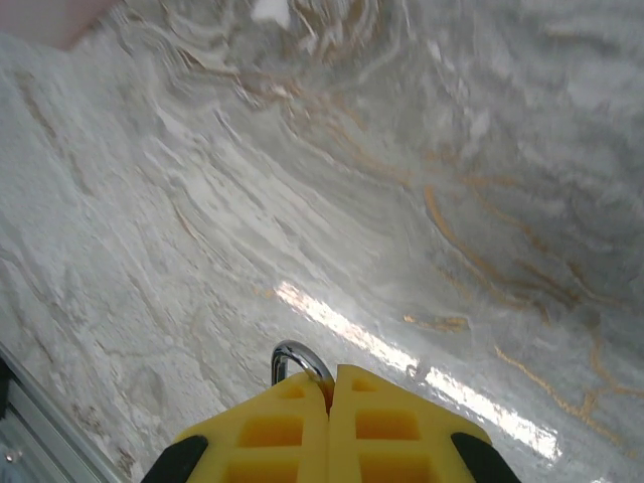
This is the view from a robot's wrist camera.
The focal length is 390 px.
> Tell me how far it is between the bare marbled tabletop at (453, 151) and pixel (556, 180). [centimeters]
3.4
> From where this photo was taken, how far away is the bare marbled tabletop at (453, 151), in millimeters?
137
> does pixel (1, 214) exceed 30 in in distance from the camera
No.
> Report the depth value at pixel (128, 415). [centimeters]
24.6
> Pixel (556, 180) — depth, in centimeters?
12.2
